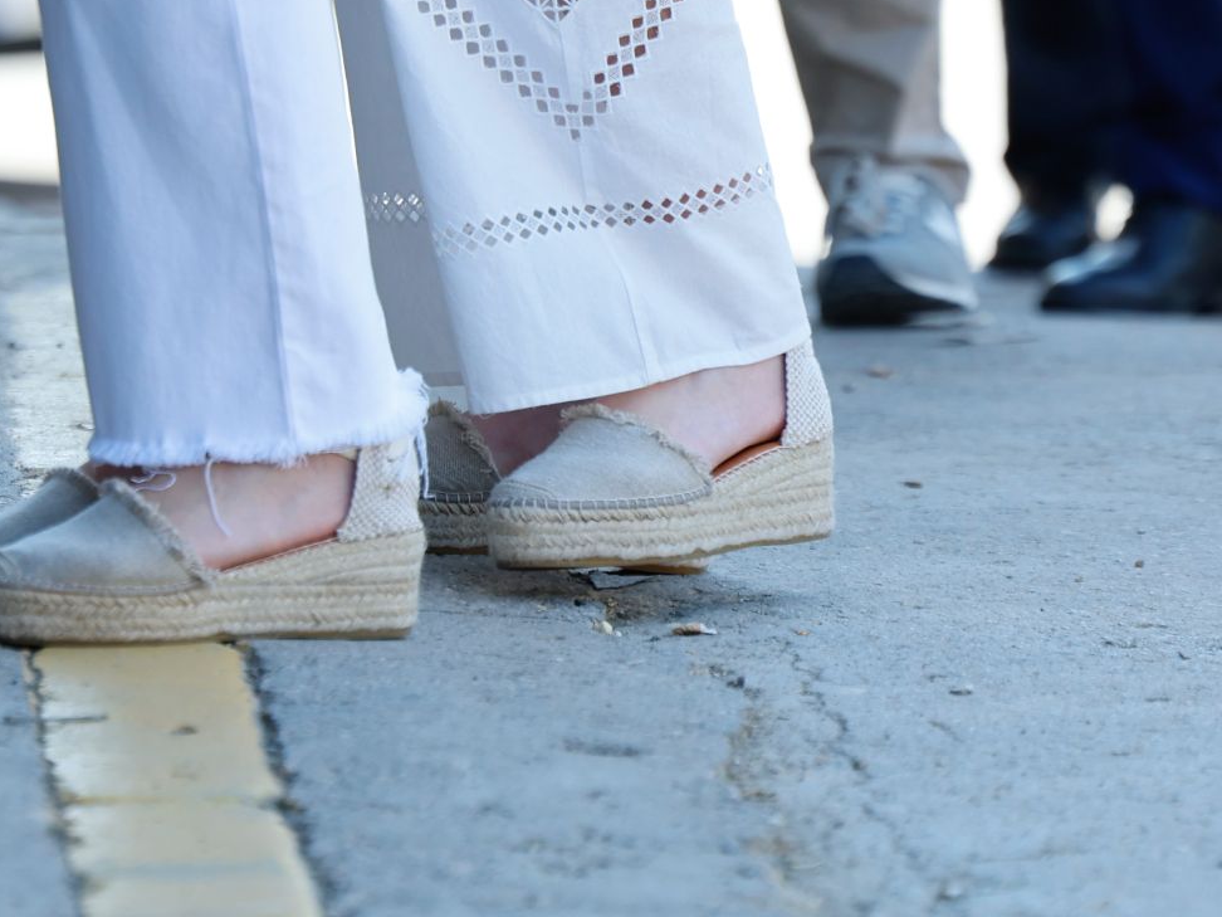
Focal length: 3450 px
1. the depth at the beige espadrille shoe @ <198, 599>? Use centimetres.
173.6 cm
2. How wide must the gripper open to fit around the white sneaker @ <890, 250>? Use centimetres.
12.5 cm
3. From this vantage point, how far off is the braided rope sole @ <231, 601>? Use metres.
1.745 m
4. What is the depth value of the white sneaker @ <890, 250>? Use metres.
2.933 m
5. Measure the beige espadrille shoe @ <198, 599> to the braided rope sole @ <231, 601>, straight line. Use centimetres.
1.9 cm
